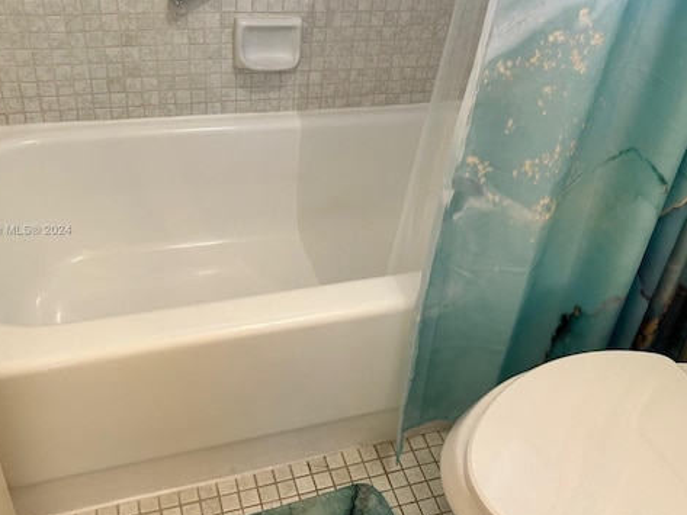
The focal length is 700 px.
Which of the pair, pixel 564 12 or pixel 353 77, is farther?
pixel 353 77

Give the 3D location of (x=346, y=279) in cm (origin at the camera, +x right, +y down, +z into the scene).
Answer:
(1, 6, 189)

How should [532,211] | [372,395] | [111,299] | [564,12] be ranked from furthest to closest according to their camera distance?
[111,299]
[372,395]
[532,211]
[564,12]

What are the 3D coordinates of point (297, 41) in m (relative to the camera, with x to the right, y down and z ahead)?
(-0.12, -0.54, 1.74)

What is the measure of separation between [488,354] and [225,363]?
0.54m

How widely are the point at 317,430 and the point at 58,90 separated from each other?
3.22 ft

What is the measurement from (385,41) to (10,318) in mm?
1135

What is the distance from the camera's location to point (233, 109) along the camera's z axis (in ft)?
5.93

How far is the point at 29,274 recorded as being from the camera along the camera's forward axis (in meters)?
1.70

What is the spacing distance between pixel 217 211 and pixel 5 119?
1.82ft

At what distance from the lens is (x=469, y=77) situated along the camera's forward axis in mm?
1078

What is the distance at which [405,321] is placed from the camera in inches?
52.9

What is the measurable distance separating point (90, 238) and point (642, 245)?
1309 mm

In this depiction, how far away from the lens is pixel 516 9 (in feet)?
3.27

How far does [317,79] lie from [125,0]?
0.51 metres

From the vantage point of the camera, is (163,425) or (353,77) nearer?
(163,425)

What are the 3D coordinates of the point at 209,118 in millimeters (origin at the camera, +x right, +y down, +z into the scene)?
(-343, -359, 1787)

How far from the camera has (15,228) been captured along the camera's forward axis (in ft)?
5.46

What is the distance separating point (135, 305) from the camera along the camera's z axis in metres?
1.75

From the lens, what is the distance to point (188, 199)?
6.06 feet

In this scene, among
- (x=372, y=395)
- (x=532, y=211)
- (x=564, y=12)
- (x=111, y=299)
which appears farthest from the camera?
(x=111, y=299)

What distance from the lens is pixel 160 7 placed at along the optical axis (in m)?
1.59

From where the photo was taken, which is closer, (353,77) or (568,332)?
(568,332)
